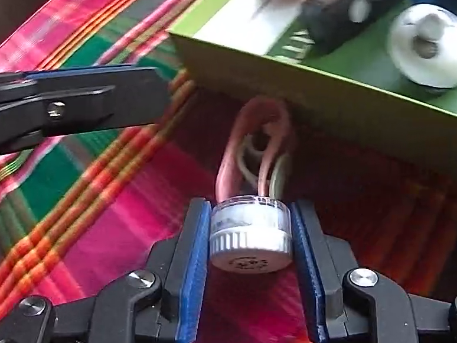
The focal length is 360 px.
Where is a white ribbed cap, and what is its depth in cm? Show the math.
Position in the image: (250, 229)
Edge pixels: (210, 234), (290, 234)
Span in the image = 290 - 210 = 80 px
True span ≈ 2.4 cm
Distance from the camera = focal length · true span / span in the image = 360 · 2.4 / 80 = 10.8 cm
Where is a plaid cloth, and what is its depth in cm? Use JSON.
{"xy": [54, 221], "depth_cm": 15.9}
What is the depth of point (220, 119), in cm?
17.2
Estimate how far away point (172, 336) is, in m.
0.065
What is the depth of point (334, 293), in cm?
7.3
